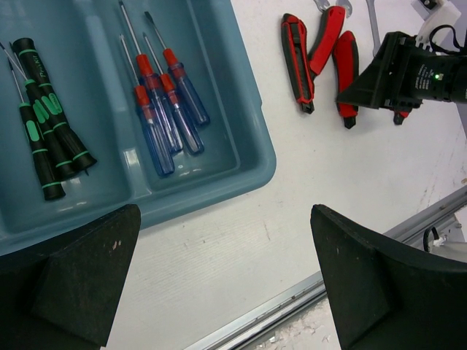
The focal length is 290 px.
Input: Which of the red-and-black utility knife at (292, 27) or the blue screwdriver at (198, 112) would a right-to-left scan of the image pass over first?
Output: The red-and-black utility knife
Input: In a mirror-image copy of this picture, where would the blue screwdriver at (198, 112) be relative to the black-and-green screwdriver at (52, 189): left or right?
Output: Left
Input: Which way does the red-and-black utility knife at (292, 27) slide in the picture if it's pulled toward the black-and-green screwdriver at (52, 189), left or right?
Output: Left
